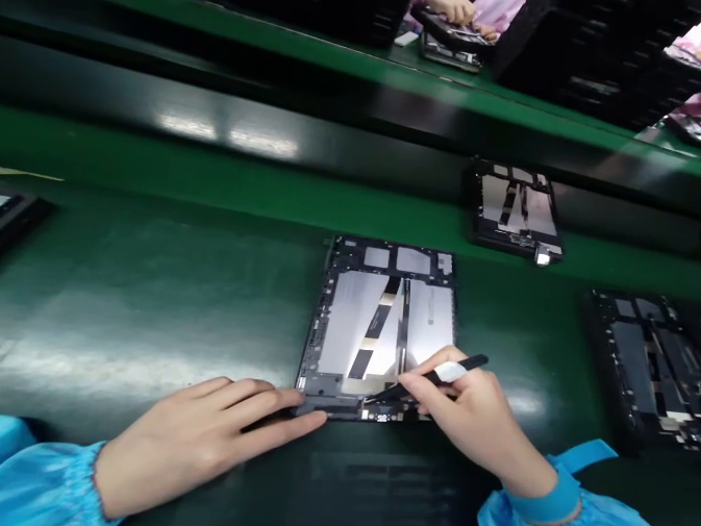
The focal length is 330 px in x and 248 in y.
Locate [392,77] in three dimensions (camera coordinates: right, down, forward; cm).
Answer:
(9.8, -56.7, 75.1)

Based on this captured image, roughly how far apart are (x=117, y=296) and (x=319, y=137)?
16.18 inches

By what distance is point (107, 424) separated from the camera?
11.32 inches

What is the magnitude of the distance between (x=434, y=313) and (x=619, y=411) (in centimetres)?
25.0

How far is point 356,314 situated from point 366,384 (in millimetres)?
85

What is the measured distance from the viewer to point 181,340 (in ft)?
1.063

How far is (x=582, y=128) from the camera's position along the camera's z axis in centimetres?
80.5

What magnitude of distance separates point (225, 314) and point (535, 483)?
0.312 metres

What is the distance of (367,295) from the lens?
35.2 cm

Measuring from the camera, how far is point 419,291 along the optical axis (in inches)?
14.51

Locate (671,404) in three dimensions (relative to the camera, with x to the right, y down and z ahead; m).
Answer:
(0.380, 0.224, 0.347)

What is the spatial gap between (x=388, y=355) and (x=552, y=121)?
90.6cm

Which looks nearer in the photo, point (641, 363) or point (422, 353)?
point (422, 353)

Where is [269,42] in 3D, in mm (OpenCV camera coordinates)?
(-163, -604, 704)

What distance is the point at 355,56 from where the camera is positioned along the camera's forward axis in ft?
2.387

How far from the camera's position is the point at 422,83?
764 mm

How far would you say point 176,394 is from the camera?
262mm

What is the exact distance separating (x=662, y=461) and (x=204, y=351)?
0.488 meters

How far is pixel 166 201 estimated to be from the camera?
16.32 inches

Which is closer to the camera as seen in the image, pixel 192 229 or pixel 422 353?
pixel 422 353

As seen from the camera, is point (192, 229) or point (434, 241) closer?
point (192, 229)

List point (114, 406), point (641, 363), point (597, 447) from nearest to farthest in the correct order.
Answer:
point (597, 447)
point (114, 406)
point (641, 363)

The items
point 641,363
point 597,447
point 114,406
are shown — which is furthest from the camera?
point 641,363
